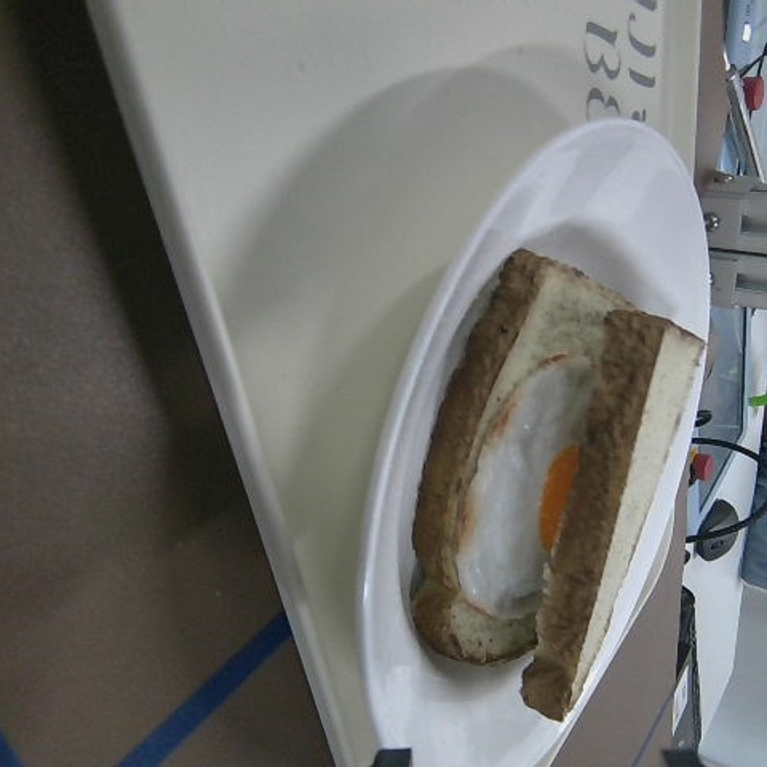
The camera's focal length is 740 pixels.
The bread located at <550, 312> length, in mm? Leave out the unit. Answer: 122
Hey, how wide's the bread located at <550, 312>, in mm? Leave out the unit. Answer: 65
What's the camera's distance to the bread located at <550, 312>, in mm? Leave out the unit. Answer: 214
